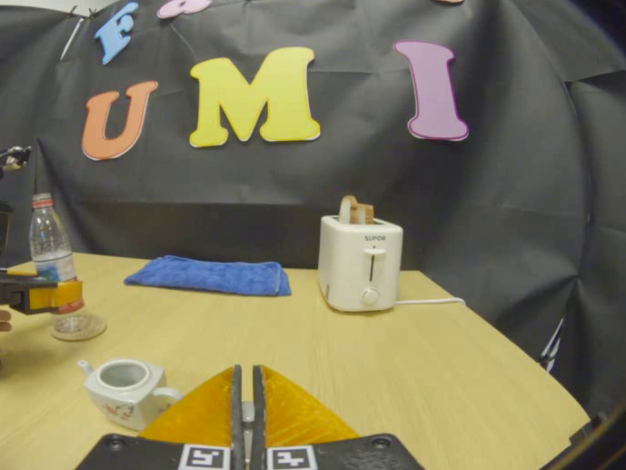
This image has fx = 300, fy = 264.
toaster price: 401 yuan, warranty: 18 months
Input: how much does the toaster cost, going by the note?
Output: the toaster costs 401 yuan.
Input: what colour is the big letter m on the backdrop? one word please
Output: yellow
Input: At what distance from the camera does the white toaster at (362, 273) appear (mm)? Tell me briefly.
Output: Somewhere near 467 mm.
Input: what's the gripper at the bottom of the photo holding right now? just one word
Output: nothing
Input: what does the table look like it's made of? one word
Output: wood
